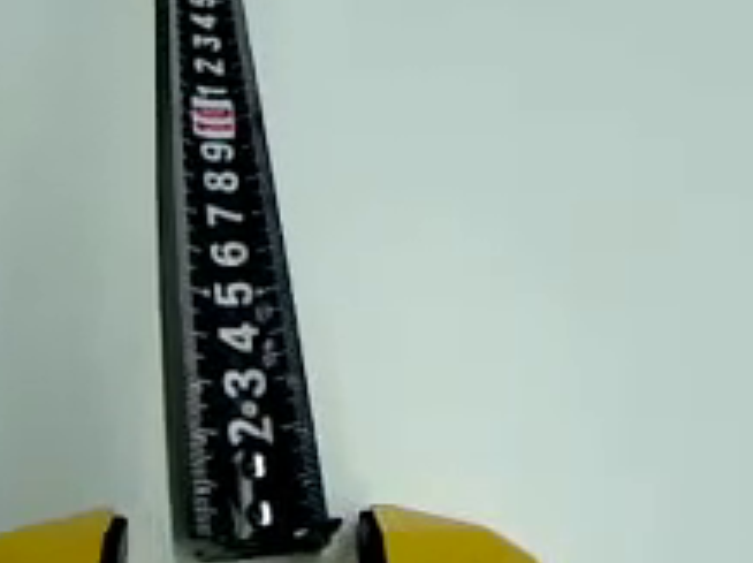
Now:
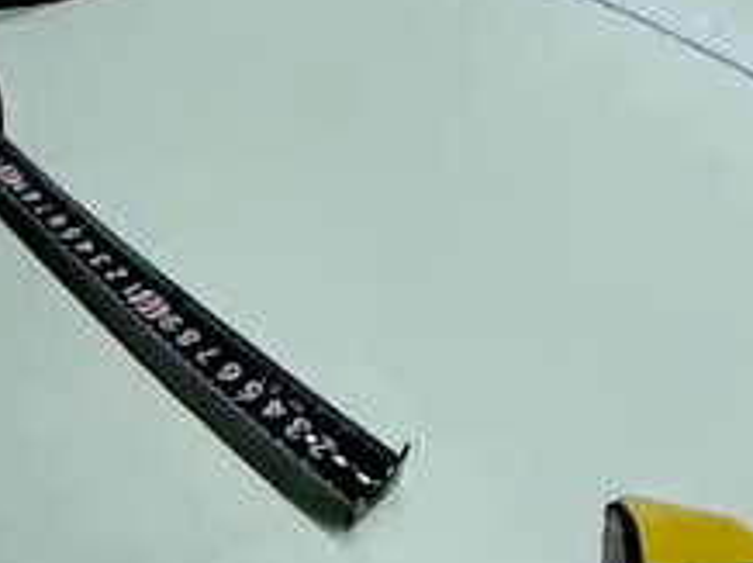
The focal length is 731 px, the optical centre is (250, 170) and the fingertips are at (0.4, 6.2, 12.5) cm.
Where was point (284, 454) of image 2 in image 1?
[191, 406]
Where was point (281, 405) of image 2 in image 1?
[252, 339]
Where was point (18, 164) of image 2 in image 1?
out of view
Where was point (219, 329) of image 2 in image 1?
[262, 192]
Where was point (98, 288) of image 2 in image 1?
[174, 68]
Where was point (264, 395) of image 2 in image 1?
[243, 311]
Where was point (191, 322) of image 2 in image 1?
[240, 166]
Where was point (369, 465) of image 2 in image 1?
[284, 505]
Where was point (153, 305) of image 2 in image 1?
[219, 122]
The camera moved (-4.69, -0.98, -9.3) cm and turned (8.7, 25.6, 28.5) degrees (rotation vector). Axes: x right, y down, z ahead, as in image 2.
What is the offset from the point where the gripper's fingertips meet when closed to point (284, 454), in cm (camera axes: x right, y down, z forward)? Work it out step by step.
Same point in image 1: (191, 406)
Lens distortion: noticeable, but triangulation still works here
With the camera's turn undone = (191, 406) rotated by (-8.7, -25.6, -28.5) degrees = (7, 656)
Disparity in x = 7 − 284 = -277 px
Pixels from centre = 7 − 250 = -243 px
Depth = (focal length × move right − pixels from centre × move ahead) / disparity = (731 × (-4.69) − (-243) × (-9.3)) / (-277) = (-3428.39 − 2259.9) / (-277) = -5688.29 / (-277) = 20.5 cm
Right of the camera ≈ 1.0 cm
Down from the camera ≈ 8.4 cm
From the fingertips = (right, down, depth) − fingertips = (1.0, 8.4, 20.5) − (0.4, 6.2, 12.5) = (0.6, 2.2, 8.0) cm
If I closed now, would that point be between the fingertips? no
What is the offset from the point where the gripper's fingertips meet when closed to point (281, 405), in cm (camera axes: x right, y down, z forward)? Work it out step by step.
Same point in image 1: (252, 339)
Lens distortion: small
With the camera's turn undone = (252, 339) rotated by (-8.7, -25.6, -28.5) degrees = (35, 539)
Disparity in x = 35 − 281 = -246 px
Pixels from centre = 35 − 250 = -215 px
Depth = (focal length × move right − pixels from centre × move ahead) / disparity = (731 × (-4.69) − (-215) × (-9.3)) / (-246) = (-3428.39 − 1999.5) / (-246) = -5427.89 / (-246) = 22.1 cm
Right of the camera ≈ 1.0 cm
Down from the camera ≈ 7.4 cm
From the fingertips = (right, down, depth) − fingertips = (1.0, 7.4, 22.1) − (0.4, 6.2, 12.5) = (0.6, 1.2, 9.6) cm
If I closed now, would that point be between the fingertips? no
